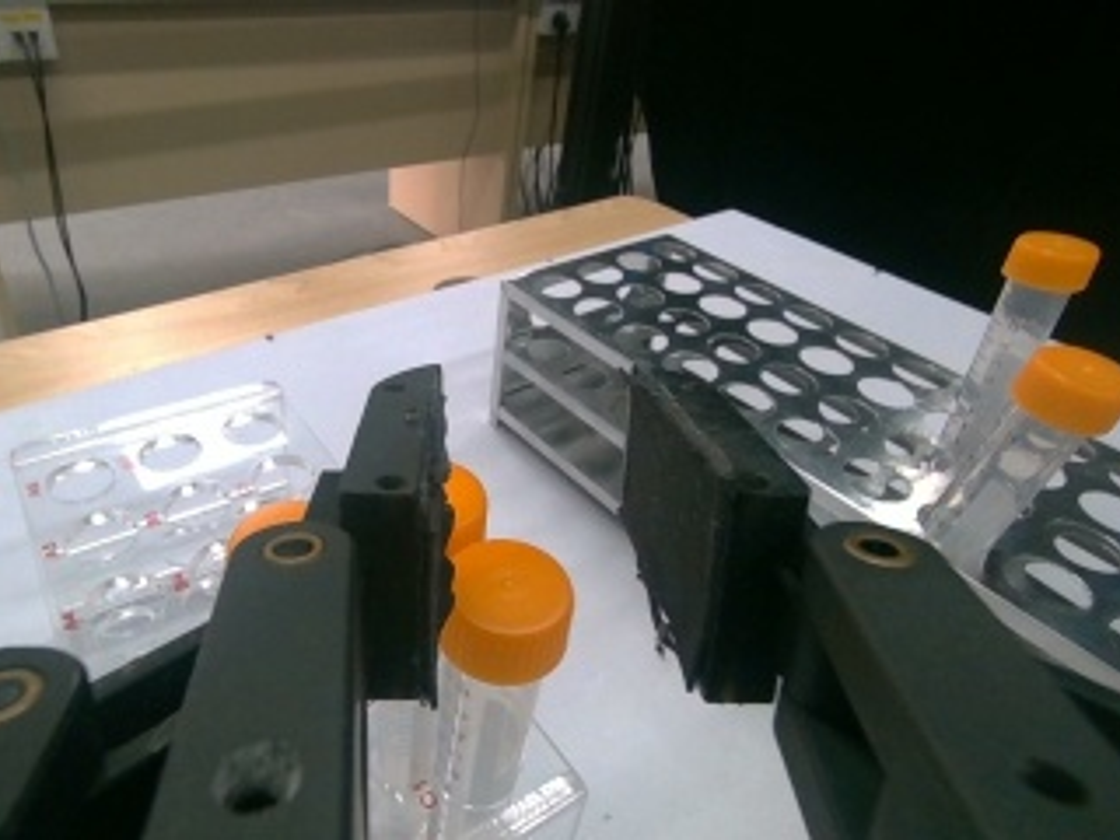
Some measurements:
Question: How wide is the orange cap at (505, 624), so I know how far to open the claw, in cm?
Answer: It measures about 1.8 cm.

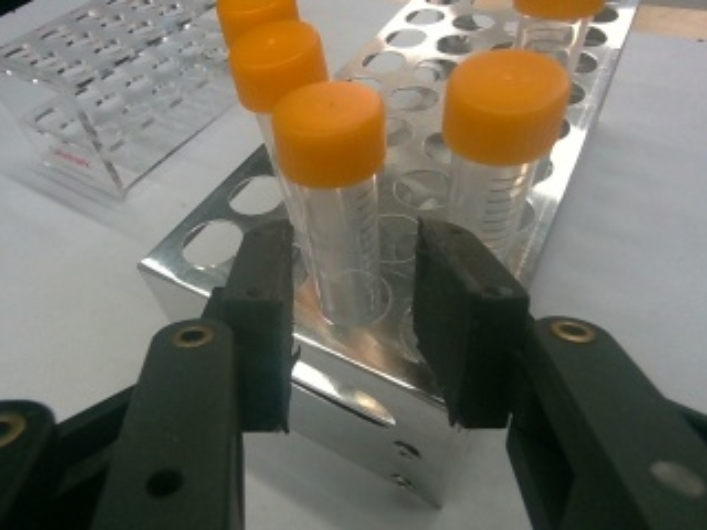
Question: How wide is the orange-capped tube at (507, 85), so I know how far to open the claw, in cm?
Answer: It measures about 1.9 cm.

